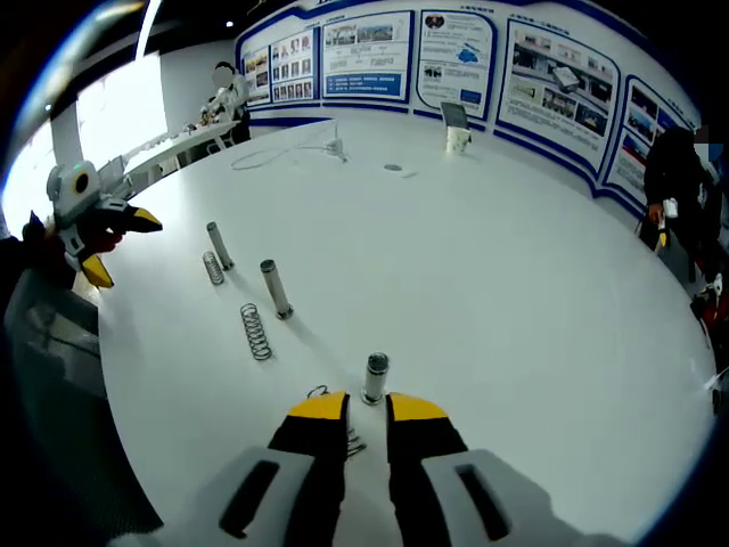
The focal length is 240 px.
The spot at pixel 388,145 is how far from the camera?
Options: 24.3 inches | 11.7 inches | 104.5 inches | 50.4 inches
24.3 inches
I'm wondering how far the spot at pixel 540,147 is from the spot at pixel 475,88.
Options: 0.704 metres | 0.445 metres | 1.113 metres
0.704 metres
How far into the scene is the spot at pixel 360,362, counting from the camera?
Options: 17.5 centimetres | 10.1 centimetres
17.5 centimetres
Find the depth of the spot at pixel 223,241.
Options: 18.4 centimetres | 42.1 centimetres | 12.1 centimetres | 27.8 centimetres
27.8 centimetres
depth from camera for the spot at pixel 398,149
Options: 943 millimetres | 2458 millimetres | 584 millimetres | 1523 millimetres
584 millimetres
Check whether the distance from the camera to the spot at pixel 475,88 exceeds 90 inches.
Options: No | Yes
No
